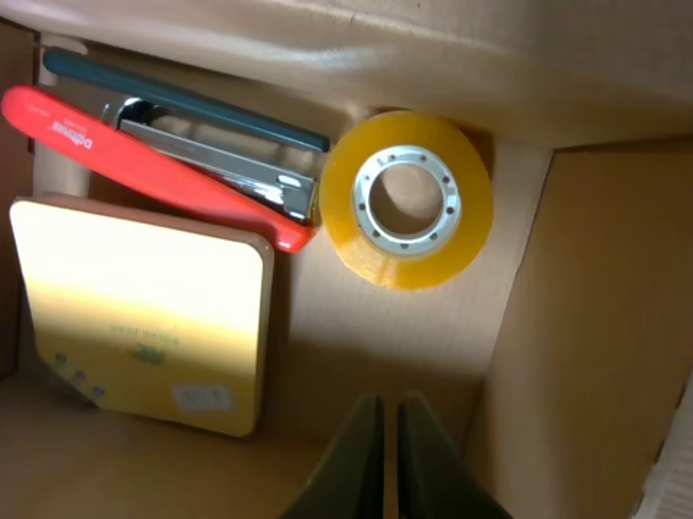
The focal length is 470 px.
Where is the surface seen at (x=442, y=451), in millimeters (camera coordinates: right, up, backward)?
(13, -27, -64)

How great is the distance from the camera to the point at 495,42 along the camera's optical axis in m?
0.06

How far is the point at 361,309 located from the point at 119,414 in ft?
0.32

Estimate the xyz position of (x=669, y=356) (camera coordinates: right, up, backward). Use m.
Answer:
(0.052, -0.016, -0.071)

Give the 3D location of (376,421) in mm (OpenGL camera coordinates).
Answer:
(5, -28, -80)

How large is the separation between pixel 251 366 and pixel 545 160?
12.2 centimetres

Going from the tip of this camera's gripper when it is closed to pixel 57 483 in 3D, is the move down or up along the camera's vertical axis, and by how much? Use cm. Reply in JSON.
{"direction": "down", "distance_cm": 3.3}

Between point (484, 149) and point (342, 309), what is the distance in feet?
0.25

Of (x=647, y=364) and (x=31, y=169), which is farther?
(x=31, y=169)

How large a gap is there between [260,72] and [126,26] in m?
0.04

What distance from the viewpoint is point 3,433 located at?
16.3 centimetres

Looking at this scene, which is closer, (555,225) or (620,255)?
(620,255)

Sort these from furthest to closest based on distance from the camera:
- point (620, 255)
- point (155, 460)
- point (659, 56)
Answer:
point (155, 460)
point (620, 255)
point (659, 56)

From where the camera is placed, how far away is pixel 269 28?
8.0 centimetres

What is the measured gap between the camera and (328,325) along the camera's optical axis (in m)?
0.18

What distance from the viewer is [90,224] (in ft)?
0.49

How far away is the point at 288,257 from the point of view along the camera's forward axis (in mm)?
174

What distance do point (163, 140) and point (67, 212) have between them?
0.119ft

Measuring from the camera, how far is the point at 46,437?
6.46 inches

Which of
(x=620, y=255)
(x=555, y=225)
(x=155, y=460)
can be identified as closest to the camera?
(x=620, y=255)

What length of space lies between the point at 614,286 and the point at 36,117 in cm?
17.1

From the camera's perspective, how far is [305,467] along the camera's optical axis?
0.17 meters

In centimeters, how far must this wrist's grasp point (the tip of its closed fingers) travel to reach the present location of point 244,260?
7.2

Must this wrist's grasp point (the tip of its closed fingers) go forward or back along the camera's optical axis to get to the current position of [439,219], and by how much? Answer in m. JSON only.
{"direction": "forward", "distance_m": 0.054}

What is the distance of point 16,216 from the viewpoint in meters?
0.15

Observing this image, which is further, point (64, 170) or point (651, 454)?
point (64, 170)

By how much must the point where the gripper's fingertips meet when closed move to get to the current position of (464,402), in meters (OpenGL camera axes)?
(0.038, -0.021, -0.083)
